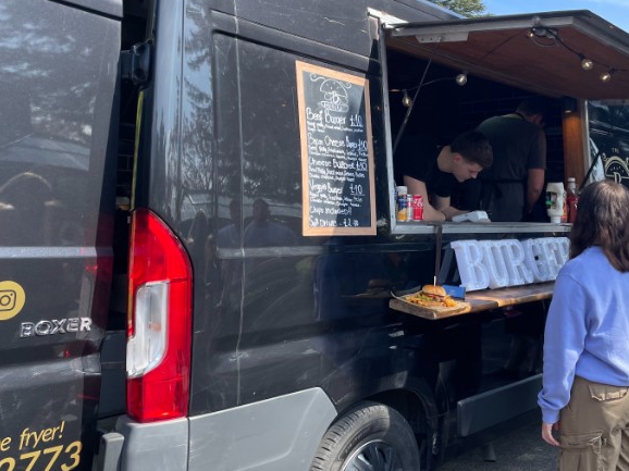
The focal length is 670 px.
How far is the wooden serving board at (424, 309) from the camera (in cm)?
283.3
